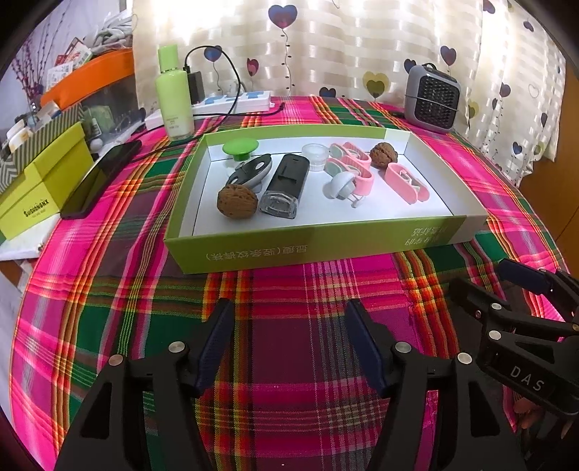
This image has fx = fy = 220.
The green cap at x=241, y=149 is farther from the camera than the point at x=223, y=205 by 2.8 cm.
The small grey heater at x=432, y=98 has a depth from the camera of 28.2 cm.
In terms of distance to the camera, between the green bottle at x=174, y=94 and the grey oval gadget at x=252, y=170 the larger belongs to the green bottle.
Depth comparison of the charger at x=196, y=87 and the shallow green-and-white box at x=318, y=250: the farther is the charger.
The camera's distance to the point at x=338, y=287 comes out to 13.1 cm.
